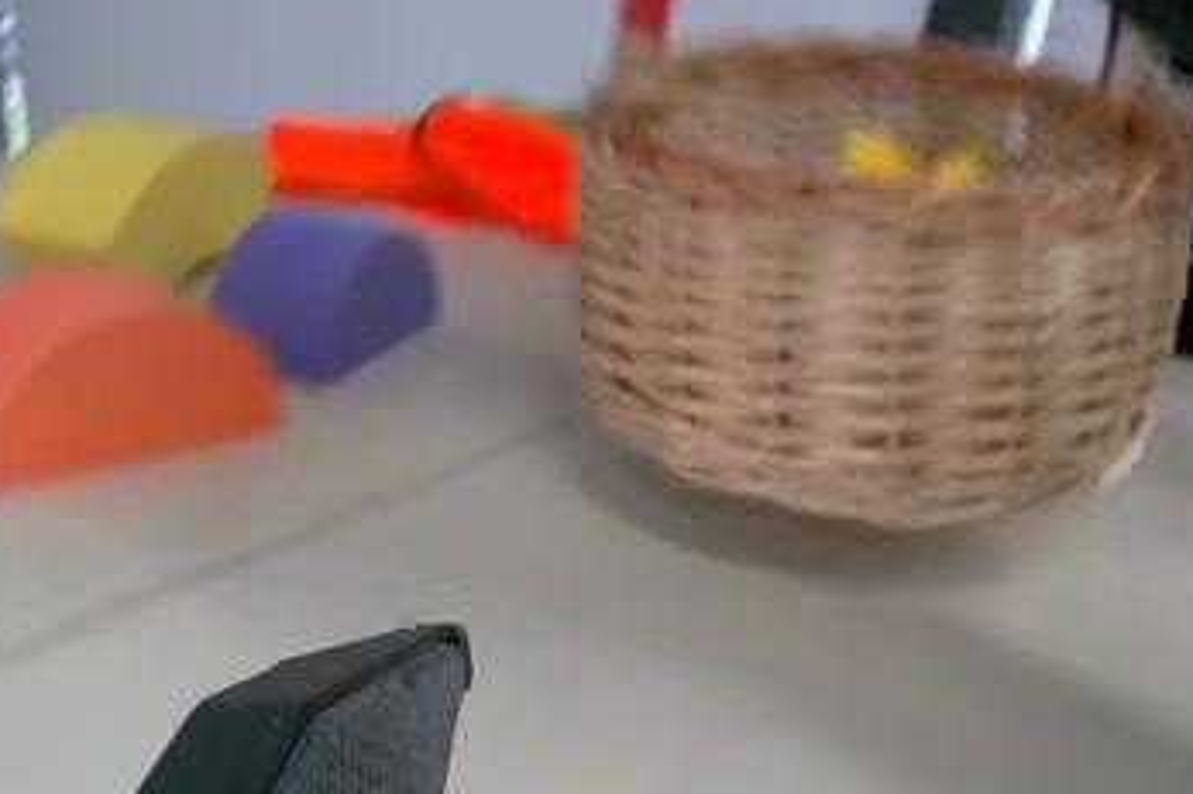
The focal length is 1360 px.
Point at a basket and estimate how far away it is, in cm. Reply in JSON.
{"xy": [885, 300], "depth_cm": 36.3}
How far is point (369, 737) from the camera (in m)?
0.084
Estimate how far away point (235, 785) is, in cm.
7.1
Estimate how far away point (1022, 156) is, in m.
0.493
